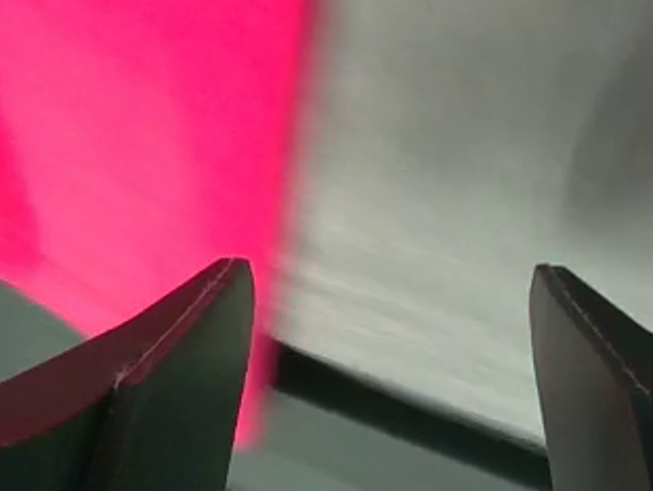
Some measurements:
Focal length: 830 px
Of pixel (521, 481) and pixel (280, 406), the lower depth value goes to pixel (521, 481).
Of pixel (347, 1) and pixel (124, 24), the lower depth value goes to pixel (347, 1).
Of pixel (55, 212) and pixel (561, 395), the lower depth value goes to pixel (561, 395).
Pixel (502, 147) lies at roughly 14.3 cm from the camera.
